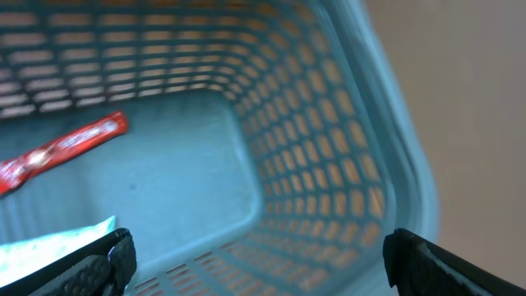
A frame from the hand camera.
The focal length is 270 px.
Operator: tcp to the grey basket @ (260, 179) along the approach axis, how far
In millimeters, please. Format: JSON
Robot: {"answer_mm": 288}
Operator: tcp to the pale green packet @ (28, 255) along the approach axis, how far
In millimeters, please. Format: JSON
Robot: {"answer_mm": 123}
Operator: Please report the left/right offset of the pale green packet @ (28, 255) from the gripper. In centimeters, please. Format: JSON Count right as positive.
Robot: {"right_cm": -24.0}
